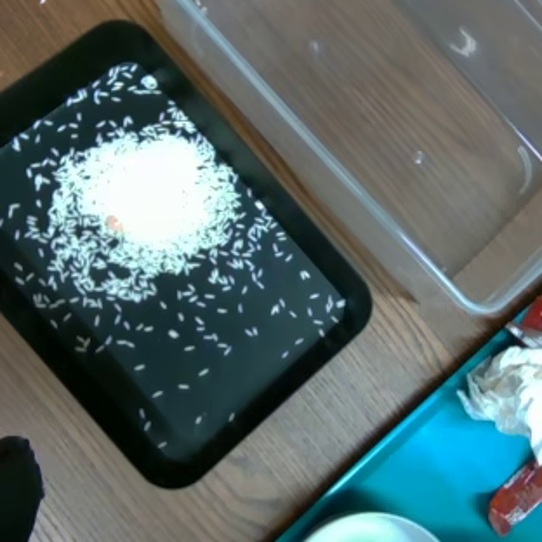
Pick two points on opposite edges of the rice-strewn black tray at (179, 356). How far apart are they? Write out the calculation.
Real size ≈ 19.9 cm
Opposite edges: (28, 340), (247, 150)
Apparent size = √((247 − 28)² + (340 − 150)²) = 290 px
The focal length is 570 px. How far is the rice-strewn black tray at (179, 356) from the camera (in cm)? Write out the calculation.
Distance = focal length × real size ÷ apparent size = 570 × 19.9 ÷ 290 = 39.1 cm
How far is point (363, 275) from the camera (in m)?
0.42
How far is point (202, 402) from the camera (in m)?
0.39
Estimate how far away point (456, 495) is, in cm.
40.8
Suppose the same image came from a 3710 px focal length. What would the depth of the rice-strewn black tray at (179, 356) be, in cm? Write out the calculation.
Distance = focal length × real size ÷ apparent size = 3710 × 19.9 ÷ 290 = 254.6 cm
